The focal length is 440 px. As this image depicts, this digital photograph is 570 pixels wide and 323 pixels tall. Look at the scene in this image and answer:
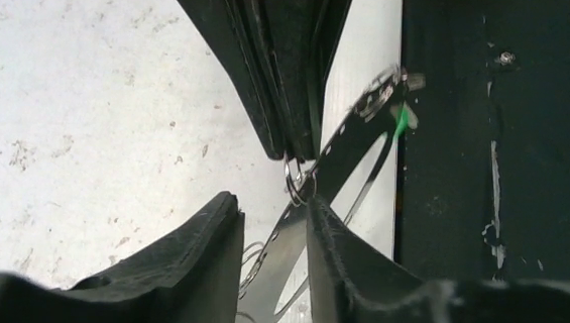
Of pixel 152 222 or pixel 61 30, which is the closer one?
pixel 152 222

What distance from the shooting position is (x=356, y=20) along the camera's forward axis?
384 millimetres

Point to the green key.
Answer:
[404,118]

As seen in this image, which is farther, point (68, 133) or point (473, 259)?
point (68, 133)

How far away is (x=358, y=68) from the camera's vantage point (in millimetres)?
363

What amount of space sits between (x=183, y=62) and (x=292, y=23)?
316 millimetres

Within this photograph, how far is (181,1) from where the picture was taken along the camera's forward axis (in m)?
0.120

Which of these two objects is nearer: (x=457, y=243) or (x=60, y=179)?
(x=457, y=243)

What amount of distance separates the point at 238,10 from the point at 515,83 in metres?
0.277

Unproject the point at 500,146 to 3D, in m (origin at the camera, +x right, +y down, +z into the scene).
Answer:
(0.153, -0.010, 0.308)

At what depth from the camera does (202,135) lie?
374mm

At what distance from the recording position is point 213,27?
0.124 m

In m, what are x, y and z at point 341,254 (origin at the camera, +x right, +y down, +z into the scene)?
(0.012, 0.019, 0.090)

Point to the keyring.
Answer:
[370, 101]

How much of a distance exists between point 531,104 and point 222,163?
0.782 feet

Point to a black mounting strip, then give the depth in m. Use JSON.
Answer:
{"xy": [486, 156], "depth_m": 0.308}

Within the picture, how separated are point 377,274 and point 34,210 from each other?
0.387 m

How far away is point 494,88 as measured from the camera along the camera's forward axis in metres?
0.327

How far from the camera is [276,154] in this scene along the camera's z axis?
0.154 meters

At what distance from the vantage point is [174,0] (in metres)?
0.451
